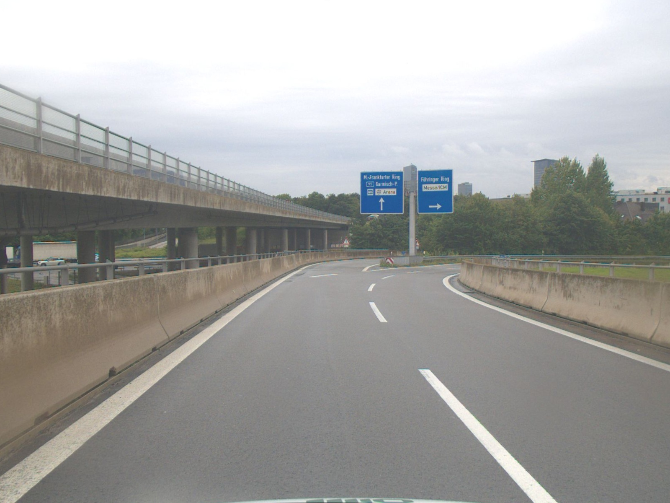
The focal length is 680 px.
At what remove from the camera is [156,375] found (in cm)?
820

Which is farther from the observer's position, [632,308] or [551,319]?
[551,319]

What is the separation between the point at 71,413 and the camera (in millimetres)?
6142

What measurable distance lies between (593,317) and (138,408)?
10880 mm

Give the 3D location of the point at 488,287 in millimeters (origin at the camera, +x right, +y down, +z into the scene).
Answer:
(5684, 1280, 25196)

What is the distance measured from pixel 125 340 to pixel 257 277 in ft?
59.6

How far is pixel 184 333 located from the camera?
1166 cm

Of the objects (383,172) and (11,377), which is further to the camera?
(383,172)

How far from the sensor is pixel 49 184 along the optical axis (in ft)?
45.6

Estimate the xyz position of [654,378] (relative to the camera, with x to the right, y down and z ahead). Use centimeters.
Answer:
(401, 151, 856)

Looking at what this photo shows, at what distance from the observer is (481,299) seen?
74.8 ft

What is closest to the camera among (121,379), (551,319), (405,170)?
(121,379)

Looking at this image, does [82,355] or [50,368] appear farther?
[82,355]

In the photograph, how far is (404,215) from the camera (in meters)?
71.6

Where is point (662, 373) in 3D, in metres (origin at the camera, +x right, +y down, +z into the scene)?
(4.27, 1.51, 8.90)

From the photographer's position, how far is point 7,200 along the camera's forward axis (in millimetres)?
19352

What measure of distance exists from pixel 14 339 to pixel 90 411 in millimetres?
1262

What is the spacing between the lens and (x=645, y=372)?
8956 millimetres

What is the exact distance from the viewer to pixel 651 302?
39.9ft

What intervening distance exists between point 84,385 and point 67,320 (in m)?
0.62

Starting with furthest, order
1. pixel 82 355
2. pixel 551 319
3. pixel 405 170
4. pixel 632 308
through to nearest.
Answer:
pixel 405 170, pixel 551 319, pixel 632 308, pixel 82 355

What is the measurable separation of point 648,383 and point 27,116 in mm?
11835

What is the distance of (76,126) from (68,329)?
35.8 feet
